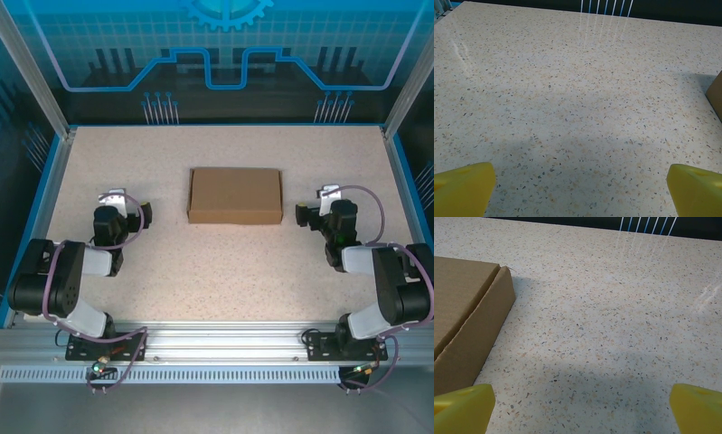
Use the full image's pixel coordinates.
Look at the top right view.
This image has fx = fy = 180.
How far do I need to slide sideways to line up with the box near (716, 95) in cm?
17.5 centimetres right
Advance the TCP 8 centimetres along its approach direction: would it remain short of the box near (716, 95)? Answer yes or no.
Yes
